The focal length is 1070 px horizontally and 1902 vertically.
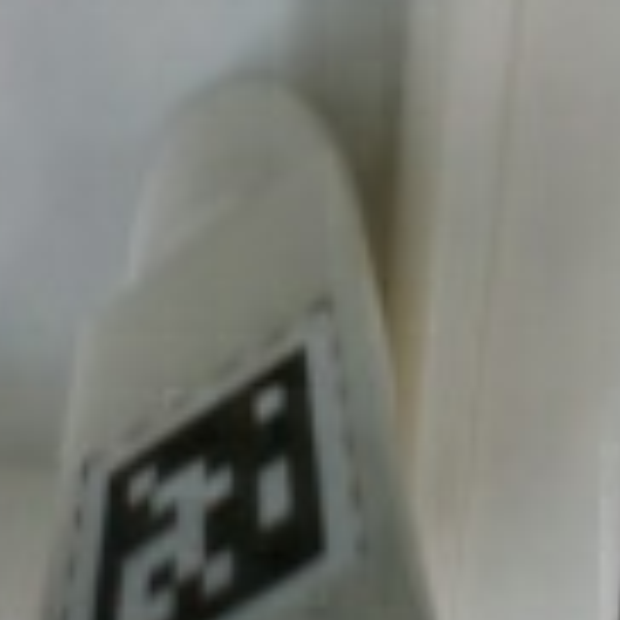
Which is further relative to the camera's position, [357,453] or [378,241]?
[378,241]

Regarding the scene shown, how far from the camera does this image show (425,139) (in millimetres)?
130

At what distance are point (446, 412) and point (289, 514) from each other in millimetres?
48

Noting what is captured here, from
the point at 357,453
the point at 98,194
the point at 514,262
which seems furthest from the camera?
the point at 98,194

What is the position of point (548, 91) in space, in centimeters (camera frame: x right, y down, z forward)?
(2.6, -1.4, 12.1)

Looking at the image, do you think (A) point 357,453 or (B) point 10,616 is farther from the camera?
(B) point 10,616

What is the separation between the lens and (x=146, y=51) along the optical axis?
0.14 metres

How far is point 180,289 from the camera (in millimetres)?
111

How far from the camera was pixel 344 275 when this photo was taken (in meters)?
0.10

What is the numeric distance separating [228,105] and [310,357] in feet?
0.16

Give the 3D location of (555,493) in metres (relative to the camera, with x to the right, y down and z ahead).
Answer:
(0.029, 0.012, 0.133)

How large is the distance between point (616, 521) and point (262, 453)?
0.198 ft

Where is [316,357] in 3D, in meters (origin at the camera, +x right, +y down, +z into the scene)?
(0.001, 0.002, 0.096)

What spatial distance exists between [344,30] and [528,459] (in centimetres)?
4.0

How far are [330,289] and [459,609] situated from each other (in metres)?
0.04

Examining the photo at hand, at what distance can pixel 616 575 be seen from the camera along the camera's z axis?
13.6 centimetres

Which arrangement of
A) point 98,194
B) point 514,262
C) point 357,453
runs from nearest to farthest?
point 357,453 → point 514,262 → point 98,194

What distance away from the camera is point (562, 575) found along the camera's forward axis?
13.6cm

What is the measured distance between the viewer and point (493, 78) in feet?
0.39

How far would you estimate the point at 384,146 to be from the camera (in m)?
0.15

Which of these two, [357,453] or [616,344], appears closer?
[357,453]

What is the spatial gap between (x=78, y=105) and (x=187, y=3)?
0.02 metres

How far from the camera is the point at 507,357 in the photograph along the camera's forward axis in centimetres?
12.8
